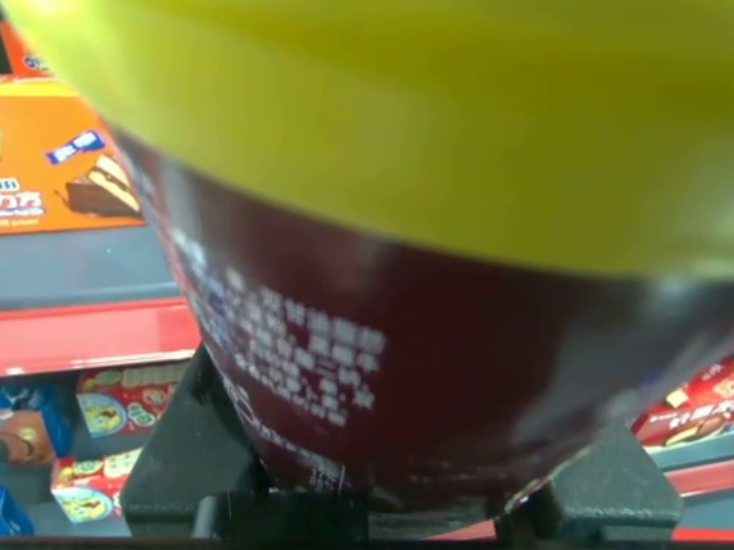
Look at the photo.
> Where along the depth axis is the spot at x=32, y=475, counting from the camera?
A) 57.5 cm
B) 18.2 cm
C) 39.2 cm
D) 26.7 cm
A
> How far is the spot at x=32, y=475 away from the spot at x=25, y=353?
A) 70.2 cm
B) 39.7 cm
B
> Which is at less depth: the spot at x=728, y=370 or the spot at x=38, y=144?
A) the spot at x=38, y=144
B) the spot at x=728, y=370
A
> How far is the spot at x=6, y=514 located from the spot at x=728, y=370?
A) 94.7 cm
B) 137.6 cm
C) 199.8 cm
A
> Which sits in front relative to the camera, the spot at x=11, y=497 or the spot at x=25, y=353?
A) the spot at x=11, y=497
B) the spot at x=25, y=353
B
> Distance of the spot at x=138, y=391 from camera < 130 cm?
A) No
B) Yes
B
